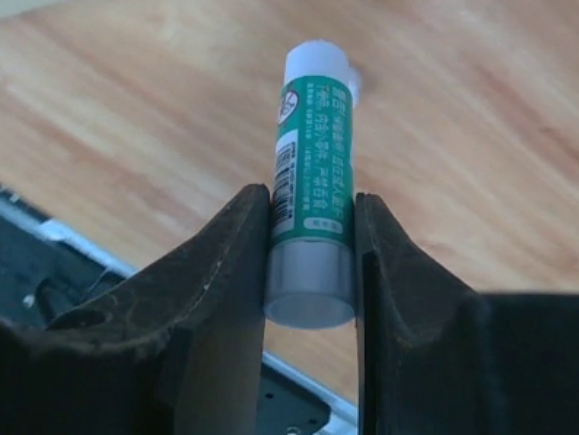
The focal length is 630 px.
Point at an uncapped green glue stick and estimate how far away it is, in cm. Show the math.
Position in the image: (314, 146)
Opposite edges: (272, 184), (353, 186)
Size in the image = √((353 - 272)² + (186 - 184)²) = 81 px
Actual size ≈ 1.8 cm
Depth = focal length · actual size / size in the image = 630 · 1.8 / 81 = 14.0 cm
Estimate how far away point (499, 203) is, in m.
0.36
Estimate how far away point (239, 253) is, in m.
0.11
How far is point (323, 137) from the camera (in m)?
0.15
